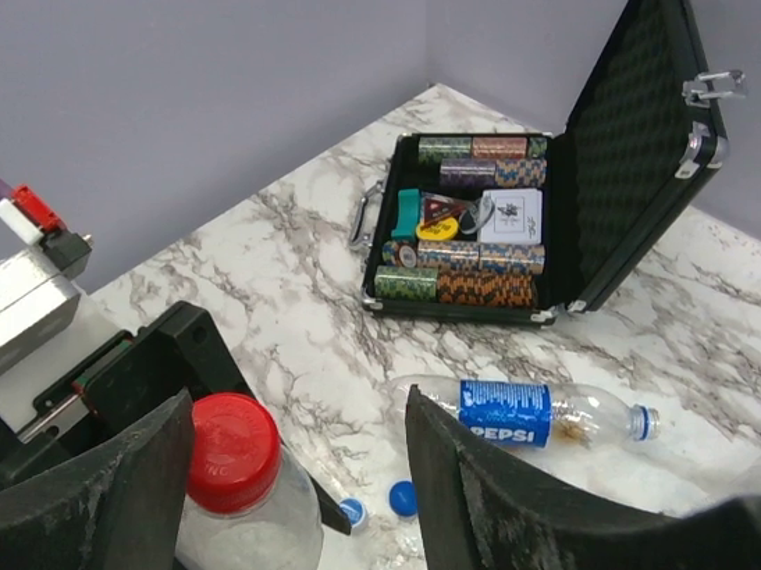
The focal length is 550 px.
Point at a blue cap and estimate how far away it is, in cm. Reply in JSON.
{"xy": [402, 497], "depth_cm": 49.1}
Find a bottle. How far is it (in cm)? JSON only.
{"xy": [507, 413], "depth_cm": 47.4}
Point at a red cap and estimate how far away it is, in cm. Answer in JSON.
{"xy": [235, 466], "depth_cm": 14.9}
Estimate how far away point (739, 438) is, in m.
0.48
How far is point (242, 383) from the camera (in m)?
0.25
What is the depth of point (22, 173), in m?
0.62
